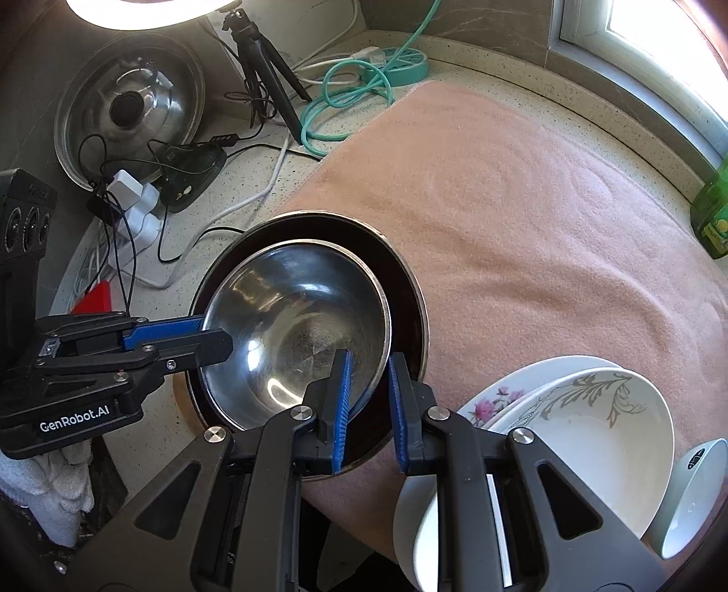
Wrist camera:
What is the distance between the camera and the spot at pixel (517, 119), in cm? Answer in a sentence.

The spot at pixel (517, 119) appears at a camera distance of 24.0 centimetres.

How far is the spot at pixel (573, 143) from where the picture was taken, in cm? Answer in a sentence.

The spot at pixel (573, 143) has a depth from the camera of 21.7 centimetres.

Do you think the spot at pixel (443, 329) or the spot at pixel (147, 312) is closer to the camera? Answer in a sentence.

In this photo, of the spot at pixel (443, 329) and the spot at pixel (147, 312), the one closer to the camera is the spot at pixel (443, 329).

